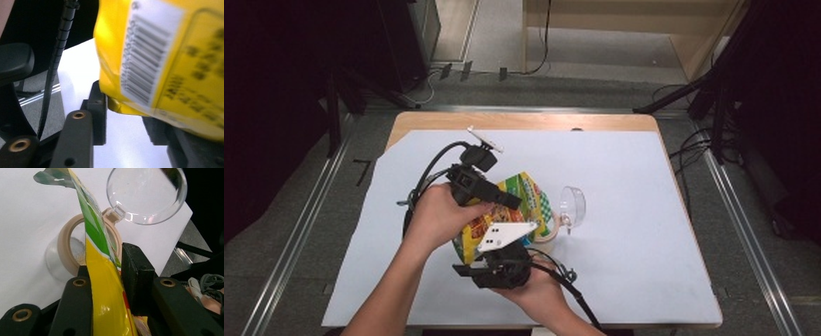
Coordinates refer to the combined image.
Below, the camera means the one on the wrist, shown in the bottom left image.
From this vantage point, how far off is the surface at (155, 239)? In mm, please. About 384 mm.
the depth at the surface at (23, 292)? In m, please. It's roughly 0.218 m from the lens.
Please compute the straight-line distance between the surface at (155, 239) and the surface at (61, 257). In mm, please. They're about 259 mm apart.
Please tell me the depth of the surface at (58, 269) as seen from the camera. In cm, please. Depth: 25.2 cm.
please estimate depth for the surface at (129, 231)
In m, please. I'd estimate 0.348 m.
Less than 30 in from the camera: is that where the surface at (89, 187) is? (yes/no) yes
